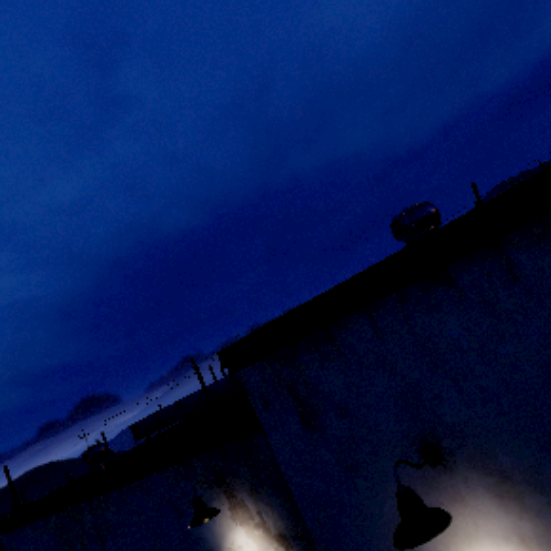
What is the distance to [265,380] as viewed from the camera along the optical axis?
6.08 meters

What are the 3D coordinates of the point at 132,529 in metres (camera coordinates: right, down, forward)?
(-2.40, 4.07, 11.08)

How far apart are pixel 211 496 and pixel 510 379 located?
241 inches

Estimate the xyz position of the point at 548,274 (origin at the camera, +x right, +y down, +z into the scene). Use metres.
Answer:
(1.81, -0.04, 4.18)

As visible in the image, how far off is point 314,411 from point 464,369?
1.55 meters

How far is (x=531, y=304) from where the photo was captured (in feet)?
14.1

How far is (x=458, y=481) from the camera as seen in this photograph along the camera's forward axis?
16.5 feet

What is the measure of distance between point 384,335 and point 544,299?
130 centimetres

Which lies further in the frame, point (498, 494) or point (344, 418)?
point (344, 418)

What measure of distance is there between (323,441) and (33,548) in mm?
10306

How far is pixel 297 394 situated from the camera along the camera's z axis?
19.2 ft

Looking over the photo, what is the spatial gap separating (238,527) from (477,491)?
5162 mm

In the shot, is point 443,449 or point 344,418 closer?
point 443,449

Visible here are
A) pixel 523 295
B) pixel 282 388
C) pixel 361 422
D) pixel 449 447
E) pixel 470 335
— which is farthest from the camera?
pixel 282 388

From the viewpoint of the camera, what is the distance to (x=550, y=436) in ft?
14.7

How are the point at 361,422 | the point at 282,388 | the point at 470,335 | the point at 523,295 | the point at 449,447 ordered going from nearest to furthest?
the point at 523,295
the point at 470,335
the point at 449,447
the point at 361,422
the point at 282,388

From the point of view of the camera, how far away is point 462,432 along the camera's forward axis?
4887 millimetres

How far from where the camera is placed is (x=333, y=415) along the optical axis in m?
5.64

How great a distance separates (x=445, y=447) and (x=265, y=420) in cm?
183

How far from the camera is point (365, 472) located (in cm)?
556

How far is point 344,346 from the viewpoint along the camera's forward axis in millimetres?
5388

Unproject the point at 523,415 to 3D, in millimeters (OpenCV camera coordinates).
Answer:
(1719, 913, 4552)

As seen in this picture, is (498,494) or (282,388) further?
(282,388)
